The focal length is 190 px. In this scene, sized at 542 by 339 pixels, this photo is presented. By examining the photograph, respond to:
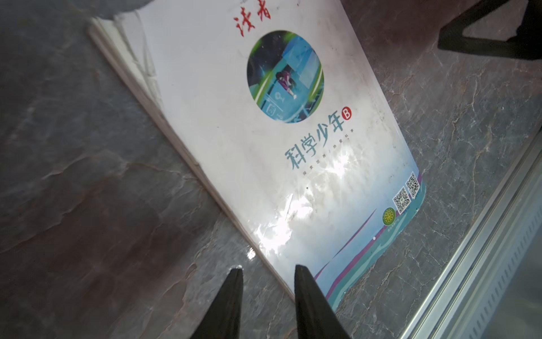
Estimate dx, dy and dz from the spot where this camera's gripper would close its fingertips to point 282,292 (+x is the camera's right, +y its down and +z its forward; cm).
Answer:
(1.1, 5.0, 6.8)

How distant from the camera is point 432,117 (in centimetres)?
22.3

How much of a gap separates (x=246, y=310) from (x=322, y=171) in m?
0.124

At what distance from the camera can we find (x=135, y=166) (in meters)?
0.125

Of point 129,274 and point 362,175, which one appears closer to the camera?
point 129,274

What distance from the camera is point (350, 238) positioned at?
0.182m

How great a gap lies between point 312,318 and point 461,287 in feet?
1.047

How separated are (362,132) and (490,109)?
0.239 metres

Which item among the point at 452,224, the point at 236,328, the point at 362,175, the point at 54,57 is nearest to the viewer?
the point at 236,328

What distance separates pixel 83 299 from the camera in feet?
0.386

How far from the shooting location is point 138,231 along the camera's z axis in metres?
0.127

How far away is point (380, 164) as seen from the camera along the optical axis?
0.603 feet

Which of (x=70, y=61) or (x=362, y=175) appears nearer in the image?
(x=70, y=61)

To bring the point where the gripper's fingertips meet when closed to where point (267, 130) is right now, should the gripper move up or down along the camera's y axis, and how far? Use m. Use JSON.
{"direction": "up", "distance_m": 0.077}

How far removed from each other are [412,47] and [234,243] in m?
0.262

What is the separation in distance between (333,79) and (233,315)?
172 millimetres

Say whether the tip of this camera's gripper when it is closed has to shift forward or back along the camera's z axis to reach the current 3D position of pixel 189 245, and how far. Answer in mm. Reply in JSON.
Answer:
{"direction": "forward", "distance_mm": 42}

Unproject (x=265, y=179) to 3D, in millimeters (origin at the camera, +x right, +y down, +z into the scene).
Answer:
(-3, 9, 150)

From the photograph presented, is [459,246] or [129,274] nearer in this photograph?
[129,274]

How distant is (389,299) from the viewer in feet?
0.681

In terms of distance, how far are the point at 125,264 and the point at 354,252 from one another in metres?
0.188

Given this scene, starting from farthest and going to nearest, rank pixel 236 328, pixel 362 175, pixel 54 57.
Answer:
pixel 362 175 > pixel 54 57 > pixel 236 328

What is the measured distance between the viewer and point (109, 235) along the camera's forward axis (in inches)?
4.78

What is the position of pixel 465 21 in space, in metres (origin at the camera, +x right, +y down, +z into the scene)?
(0.152, -0.107, 0.147)

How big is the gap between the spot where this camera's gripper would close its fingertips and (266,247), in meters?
0.061

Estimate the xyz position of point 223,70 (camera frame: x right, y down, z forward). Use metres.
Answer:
(-0.032, -0.064, 0.133)

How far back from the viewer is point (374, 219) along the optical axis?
188 millimetres
